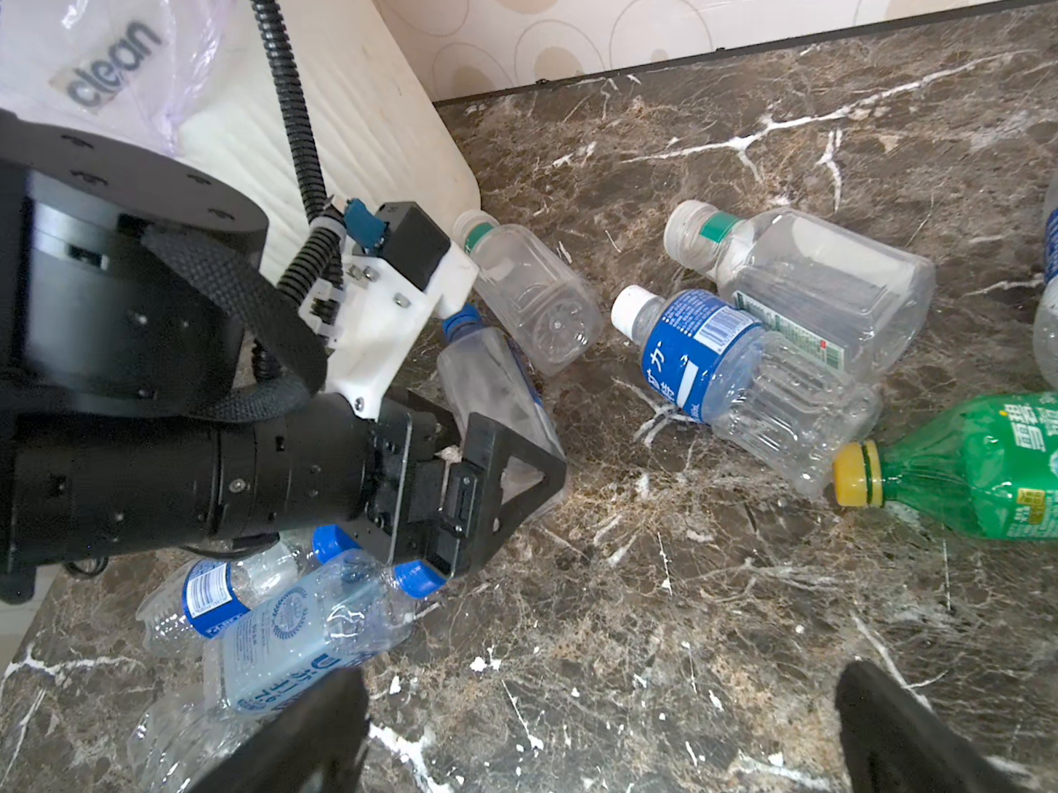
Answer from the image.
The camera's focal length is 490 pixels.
### In this image, is the blue-labelled bottle at (726, 369) narrower than 4 cm?
no

### What is the distance between the camera and the blue-labelled bottle at (726, 369) in cm?
25.5 cm

### Okay, and how long is the blue-labelled bottle at (726, 369) in cm?
15.5 cm

